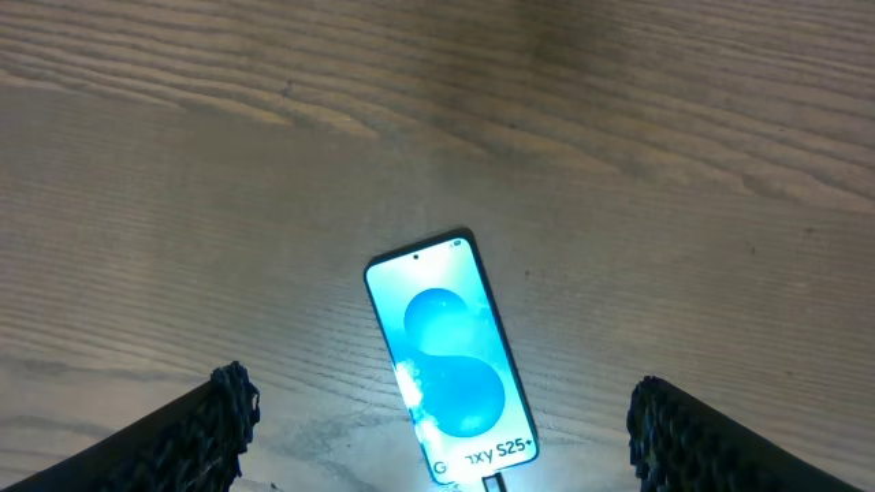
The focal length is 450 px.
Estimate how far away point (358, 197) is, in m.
0.298
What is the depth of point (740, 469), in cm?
6.4
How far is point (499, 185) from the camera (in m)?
0.294
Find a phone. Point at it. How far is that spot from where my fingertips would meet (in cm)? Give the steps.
Where the fingertips would meet: pixel (436, 403), depth ≈ 9.5 cm
Phone: pixel (432, 301), depth ≈ 29.0 cm
Forward = object depth - fingertip depth = 29.0 - 9.5 = 19.5 cm
Right of the fingertips ≈ -0.5 cm
Down from the fingertips ≈ 0.2 cm
Straight-line distance = √(forward² + right² + down²) = √(19.5² + (-0.5)² + 0.2²) = 19.5 cm
